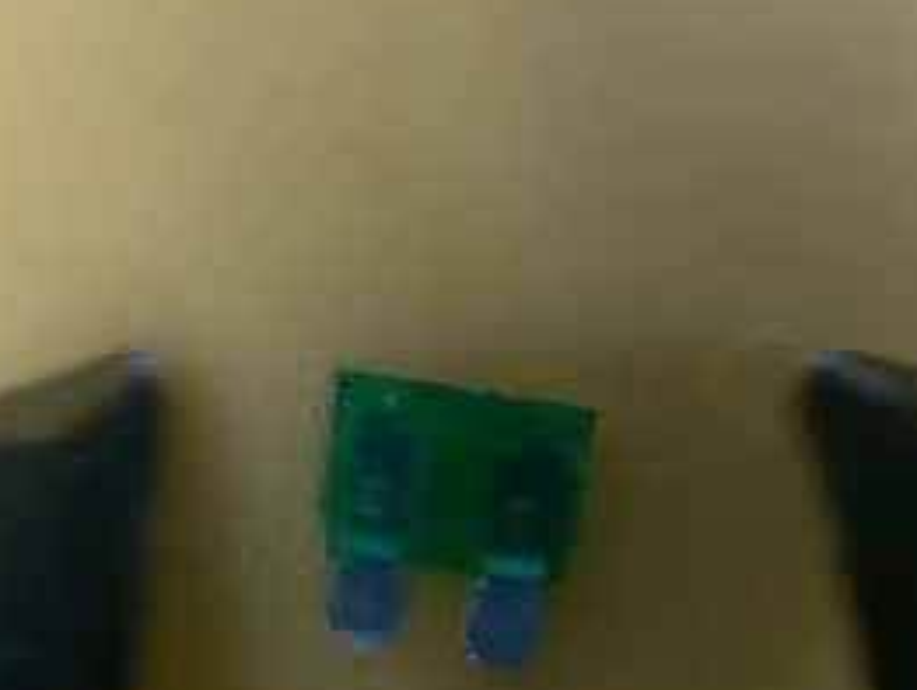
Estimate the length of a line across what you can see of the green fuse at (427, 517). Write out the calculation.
True span ≈ 1.8 cm
Edge pixels: (323, 501), (576, 541)
Apparent span = √((576 - 323)² + (541 - 501)²) = 256 px
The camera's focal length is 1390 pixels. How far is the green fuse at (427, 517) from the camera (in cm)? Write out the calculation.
Distance from the camera = focal length × true span / apparent span = 1390 × 1.8 / 256 = 9.8 cm
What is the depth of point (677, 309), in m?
0.107
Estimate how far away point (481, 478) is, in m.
0.096
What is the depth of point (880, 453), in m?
0.083
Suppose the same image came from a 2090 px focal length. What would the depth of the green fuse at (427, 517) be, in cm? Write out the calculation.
Distance from the camera = focal length × true span / apparent span = 2090 × 1.8 / 256 = 14.7 cm
